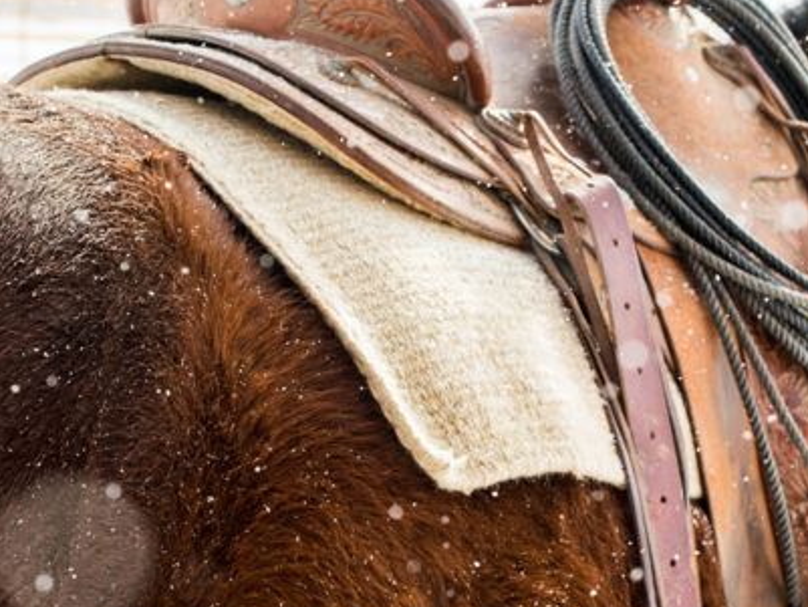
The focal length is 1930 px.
Tell me the distance between the camera and the wool saddle blanket near (404,299). Answer in m. Tell me briefly.

Depth: 1.29 m.

What's the depth of the coiled lariat rope near (720,245) in this frame in m? Answer in a sentence.

I'd say 1.50 m.

how far the coiled lariat rope near (720,245) from the spot at pixel (323,234)
Answer in m. Tell me briefly.

About 0.37 m, straight-line.

Can you tell how far the spot at pixel (85,605) is from the camera in m? Tell me briefly.

Depth: 1.15 m.

Estimate depth: the spot at pixel (271,468). Answer in m. Answer in a sentence.

The camera is 1.22 m from the spot at pixel (271,468).

